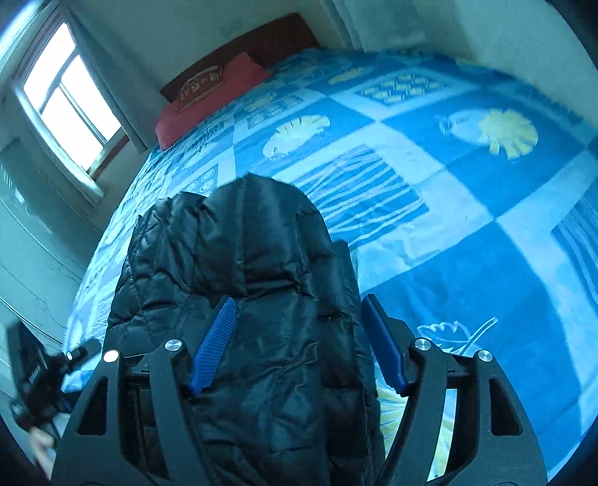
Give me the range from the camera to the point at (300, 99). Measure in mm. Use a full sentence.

The depth of the point at (300, 99) is 512 mm.

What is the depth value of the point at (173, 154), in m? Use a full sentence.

The point at (173, 154) appears at a camera distance of 0.889 m.

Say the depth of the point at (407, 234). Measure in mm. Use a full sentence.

The camera sees the point at (407, 234) at a depth of 180 mm.

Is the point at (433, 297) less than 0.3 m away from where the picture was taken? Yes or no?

yes

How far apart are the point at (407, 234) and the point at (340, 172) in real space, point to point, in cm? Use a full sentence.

Measured point to point, the point at (407, 234) and the point at (340, 172) are 12.5 cm apart.

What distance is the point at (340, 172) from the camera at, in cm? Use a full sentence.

The range from the camera to the point at (340, 172) is 26.7 cm.

